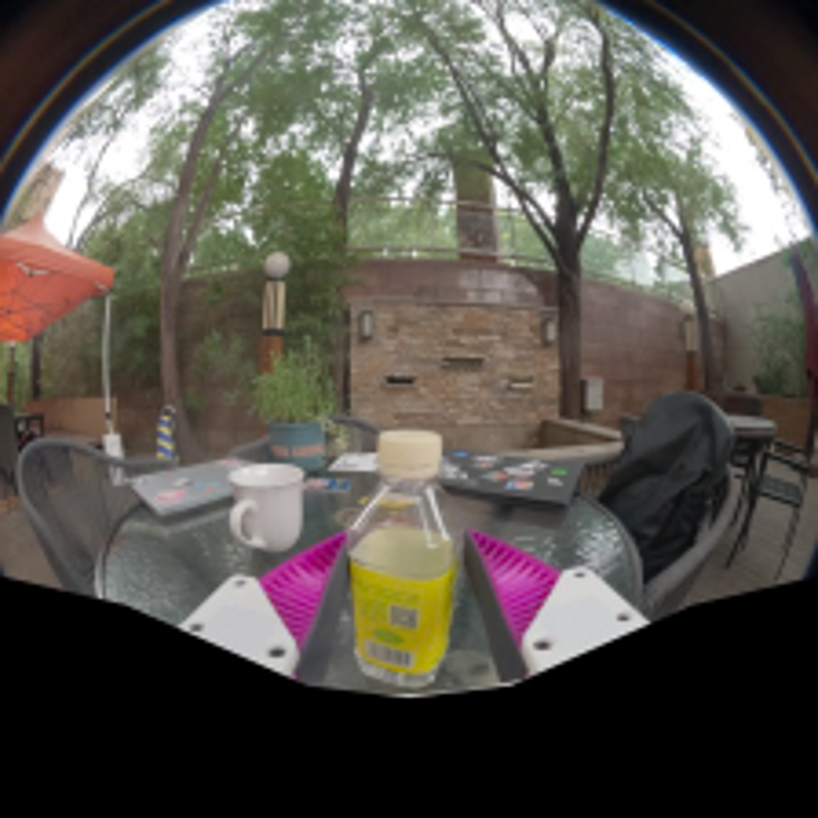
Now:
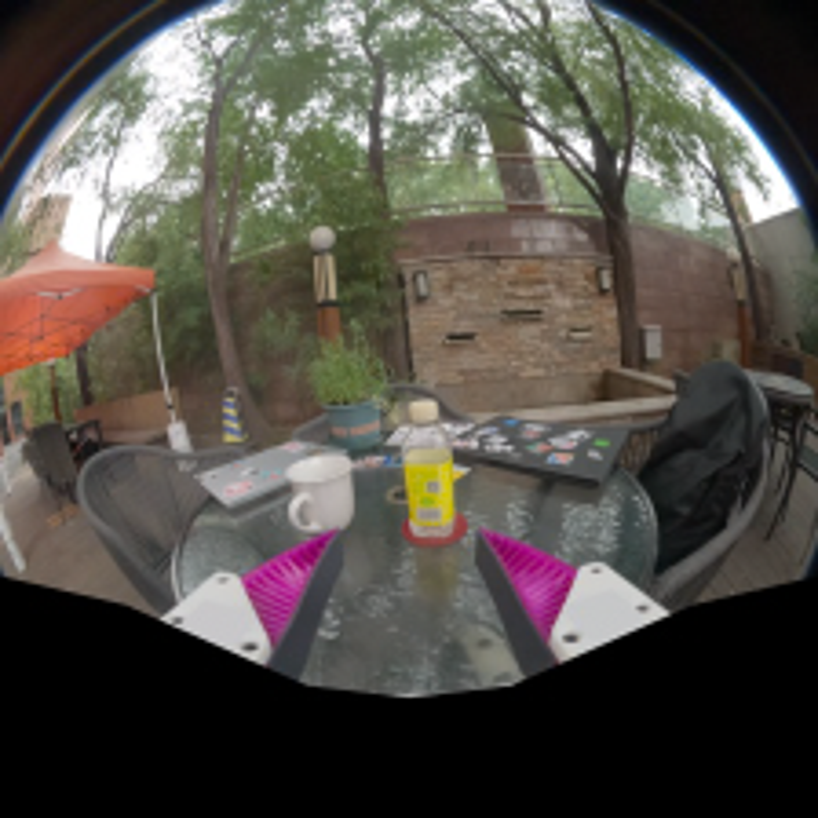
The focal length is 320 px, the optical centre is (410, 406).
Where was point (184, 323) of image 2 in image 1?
[132, 332]
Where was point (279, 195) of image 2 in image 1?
[242, 217]
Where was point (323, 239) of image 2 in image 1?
[278, 265]
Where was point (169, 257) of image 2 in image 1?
[130, 261]
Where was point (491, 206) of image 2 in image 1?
[444, 253]
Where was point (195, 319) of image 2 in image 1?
[143, 330]
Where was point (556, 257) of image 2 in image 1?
[504, 308]
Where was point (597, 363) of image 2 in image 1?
[534, 413]
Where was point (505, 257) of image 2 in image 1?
[453, 305]
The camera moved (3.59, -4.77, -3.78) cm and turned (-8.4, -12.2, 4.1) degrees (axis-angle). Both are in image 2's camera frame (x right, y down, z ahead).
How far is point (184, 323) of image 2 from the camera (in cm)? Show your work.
Match in image 1: (132, 332)
Lens distortion: too large to triangulate
Depth ≈ 309.1 cm
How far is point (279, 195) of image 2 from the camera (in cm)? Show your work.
Match in image 1: (242, 217)
Lens distortion: too large to triangulate
Depth ≈ 281.3 cm
